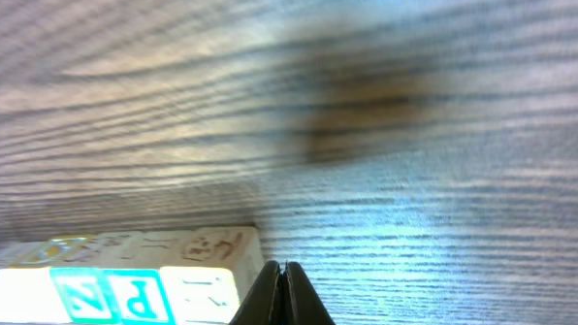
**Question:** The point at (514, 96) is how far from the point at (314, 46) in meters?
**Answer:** Estimated: 0.066 m.

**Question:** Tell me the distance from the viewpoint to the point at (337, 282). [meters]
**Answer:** I'd estimate 0.139 m.

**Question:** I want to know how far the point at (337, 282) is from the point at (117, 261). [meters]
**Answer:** Around 0.094 m.

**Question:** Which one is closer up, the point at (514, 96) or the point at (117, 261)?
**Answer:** The point at (514, 96) is in front.

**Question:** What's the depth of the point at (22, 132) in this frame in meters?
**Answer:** Its depth is about 0.151 m.

